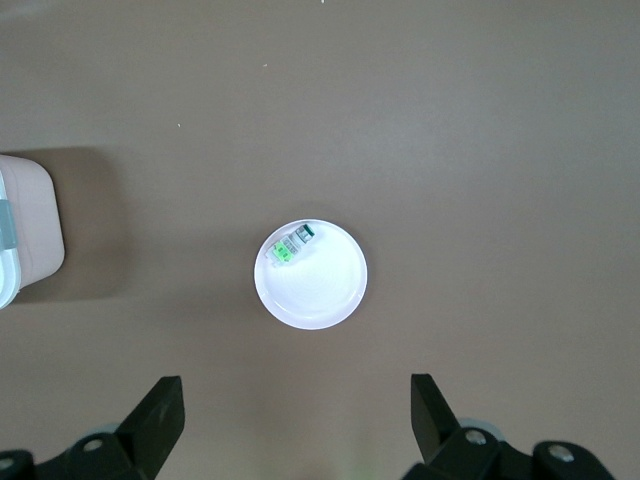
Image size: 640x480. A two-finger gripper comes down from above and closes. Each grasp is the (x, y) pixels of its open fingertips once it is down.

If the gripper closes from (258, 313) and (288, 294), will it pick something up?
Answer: Yes

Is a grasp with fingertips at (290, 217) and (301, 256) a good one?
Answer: Yes

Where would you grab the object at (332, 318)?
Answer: [[277, 219], [301, 261]]

